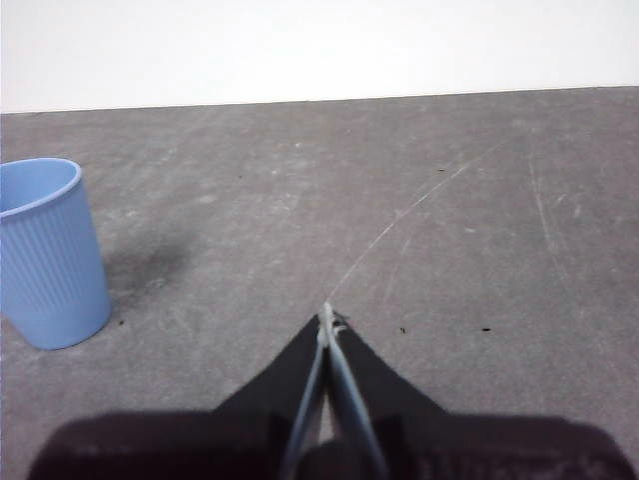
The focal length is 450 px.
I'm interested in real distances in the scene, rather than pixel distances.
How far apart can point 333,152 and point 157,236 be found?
0.24 metres

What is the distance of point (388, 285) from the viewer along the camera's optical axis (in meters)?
0.33

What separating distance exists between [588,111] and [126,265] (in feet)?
1.98

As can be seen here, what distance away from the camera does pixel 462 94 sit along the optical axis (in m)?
0.72

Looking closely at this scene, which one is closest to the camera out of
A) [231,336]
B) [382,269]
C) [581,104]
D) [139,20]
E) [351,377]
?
[351,377]

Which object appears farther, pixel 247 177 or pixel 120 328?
pixel 247 177

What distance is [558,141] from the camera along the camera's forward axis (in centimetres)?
53.2

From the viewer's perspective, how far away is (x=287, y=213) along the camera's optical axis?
0.43 m

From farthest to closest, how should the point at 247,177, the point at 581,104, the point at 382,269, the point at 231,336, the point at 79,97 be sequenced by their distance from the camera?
the point at 79,97 > the point at 581,104 > the point at 247,177 > the point at 382,269 > the point at 231,336

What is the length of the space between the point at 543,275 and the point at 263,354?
0.689ft

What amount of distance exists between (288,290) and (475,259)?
0.15m

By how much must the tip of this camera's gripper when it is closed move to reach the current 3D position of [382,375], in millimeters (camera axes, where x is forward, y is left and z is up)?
(-41, -12, -2)

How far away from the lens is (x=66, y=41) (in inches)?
27.96

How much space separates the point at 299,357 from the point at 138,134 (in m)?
0.63

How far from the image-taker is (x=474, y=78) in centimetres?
70.7

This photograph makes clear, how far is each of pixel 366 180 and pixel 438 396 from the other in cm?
27.5

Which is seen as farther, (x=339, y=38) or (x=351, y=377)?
(x=339, y=38)

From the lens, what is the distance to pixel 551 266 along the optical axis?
34.0 centimetres

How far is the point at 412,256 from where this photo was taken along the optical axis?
36.2 cm

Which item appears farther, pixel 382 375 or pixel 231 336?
pixel 231 336

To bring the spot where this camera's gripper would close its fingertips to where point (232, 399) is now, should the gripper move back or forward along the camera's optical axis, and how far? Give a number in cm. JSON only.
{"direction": "back", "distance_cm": 5.1}

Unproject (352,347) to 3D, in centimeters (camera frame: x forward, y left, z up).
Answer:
(10.6, -0.6, -2.6)

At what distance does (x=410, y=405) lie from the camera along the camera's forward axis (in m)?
0.08

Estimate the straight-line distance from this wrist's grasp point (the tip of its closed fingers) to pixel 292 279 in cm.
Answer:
21.6

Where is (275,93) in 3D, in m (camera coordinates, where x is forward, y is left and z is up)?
(0.739, 0.086, 0.238)

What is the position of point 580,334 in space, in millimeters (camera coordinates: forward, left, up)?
(283, -158, -60)

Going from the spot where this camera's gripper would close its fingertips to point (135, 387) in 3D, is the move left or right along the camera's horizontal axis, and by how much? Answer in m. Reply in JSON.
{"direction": "left", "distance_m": 0.114}
